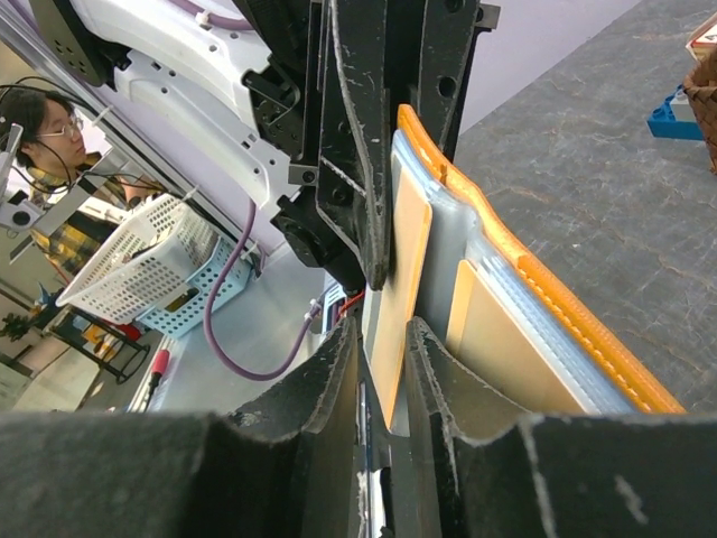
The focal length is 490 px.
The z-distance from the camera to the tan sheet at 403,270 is 0.150 m.
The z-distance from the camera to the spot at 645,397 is 0.076 m.
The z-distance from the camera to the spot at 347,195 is 0.218 m.
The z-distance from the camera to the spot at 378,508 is 0.350 m.
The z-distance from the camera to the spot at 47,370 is 5.080 m.
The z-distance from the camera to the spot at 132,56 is 0.445 m.
